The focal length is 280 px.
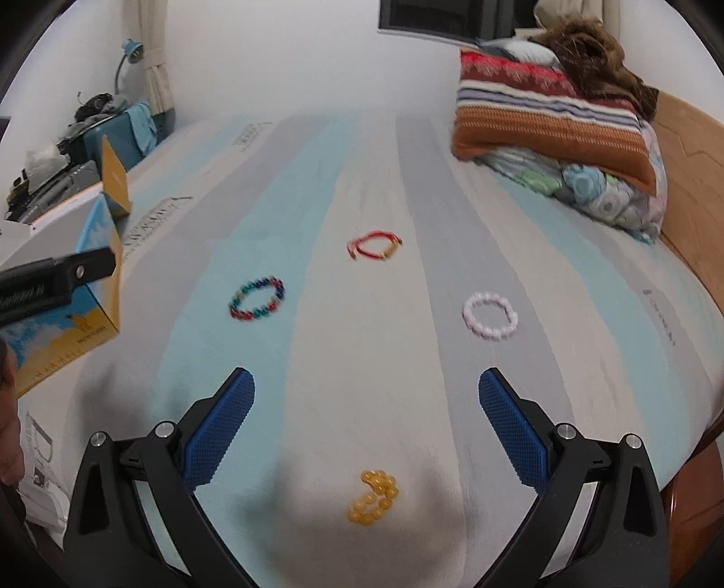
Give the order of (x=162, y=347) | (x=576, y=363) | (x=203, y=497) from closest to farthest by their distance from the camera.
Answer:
(x=203, y=497) → (x=162, y=347) → (x=576, y=363)

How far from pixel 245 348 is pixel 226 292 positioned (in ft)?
0.301

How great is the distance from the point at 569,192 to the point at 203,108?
1.491 meters

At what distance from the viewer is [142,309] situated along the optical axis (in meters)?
0.275

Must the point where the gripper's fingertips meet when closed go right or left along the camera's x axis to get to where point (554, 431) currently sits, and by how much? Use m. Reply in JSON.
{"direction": "right", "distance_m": 0.054}

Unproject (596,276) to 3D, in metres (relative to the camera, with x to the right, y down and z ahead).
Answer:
(0.430, -0.036, 0.399)

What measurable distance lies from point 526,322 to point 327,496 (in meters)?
0.292

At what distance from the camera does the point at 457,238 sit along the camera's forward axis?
1.422 ft

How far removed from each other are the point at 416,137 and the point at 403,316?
795mm

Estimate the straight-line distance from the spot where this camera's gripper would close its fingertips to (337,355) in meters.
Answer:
0.139

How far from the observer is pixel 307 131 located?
0.836 m

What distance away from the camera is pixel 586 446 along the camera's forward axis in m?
0.052

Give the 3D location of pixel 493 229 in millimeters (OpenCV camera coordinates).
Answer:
(230, -122, 472)

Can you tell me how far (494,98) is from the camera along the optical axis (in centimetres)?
61.9

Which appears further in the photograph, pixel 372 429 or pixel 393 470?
pixel 372 429

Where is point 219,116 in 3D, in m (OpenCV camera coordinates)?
(-0.684, -0.814, 0.940)

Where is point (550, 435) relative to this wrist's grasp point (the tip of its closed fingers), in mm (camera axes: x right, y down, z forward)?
(53, 5, -67)

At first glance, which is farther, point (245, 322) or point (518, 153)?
point (518, 153)

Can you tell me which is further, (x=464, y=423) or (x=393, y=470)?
(x=464, y=423)

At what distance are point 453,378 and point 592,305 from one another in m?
0.294

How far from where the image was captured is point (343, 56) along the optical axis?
2.655 ft

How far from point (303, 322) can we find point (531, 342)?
264 mm

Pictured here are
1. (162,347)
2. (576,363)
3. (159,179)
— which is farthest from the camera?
(159,179)

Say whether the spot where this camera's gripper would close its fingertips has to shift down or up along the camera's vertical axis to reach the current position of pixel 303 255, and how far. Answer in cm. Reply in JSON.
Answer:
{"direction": "up", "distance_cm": 9.1}

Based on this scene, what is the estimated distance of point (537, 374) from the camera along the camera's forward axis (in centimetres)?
25.8

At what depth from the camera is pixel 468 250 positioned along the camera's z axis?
40.9cm

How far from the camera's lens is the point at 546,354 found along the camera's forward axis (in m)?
0.276
